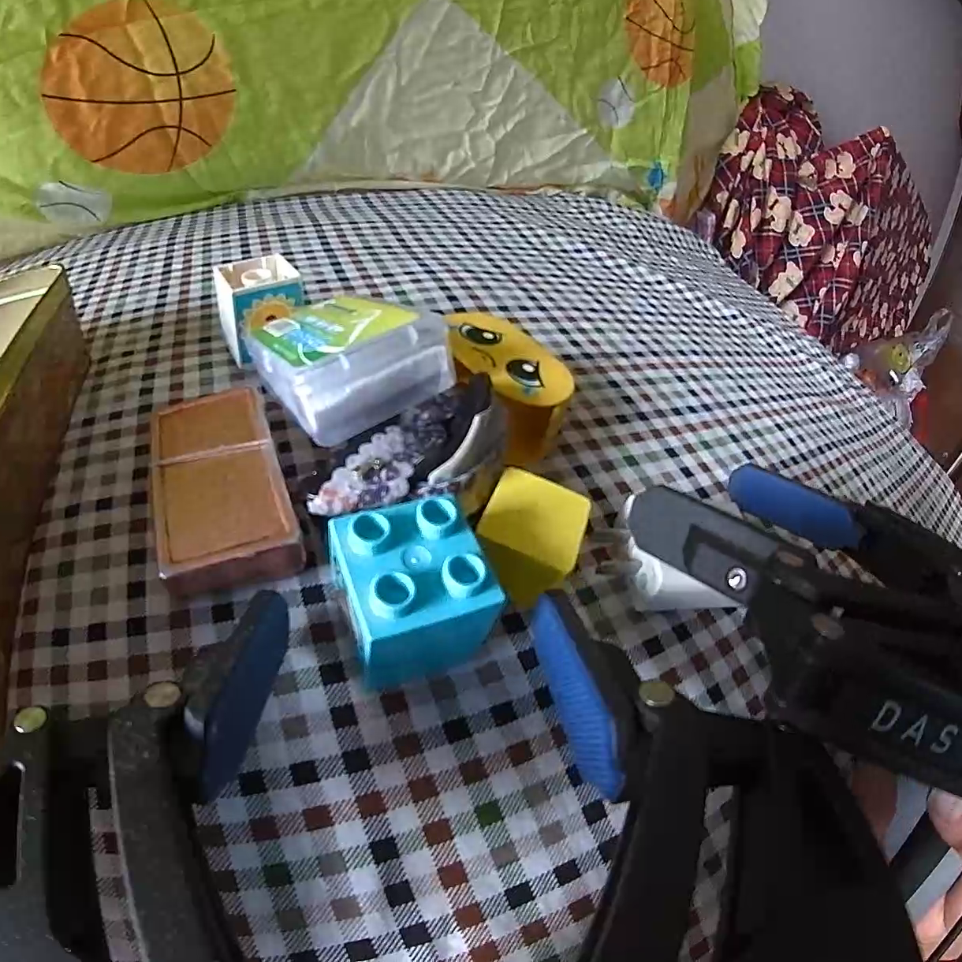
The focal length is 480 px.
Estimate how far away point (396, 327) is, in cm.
14.0
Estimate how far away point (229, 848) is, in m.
0.08
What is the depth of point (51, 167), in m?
0.23
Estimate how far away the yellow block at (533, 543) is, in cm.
13.3
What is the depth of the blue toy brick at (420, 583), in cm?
10.1
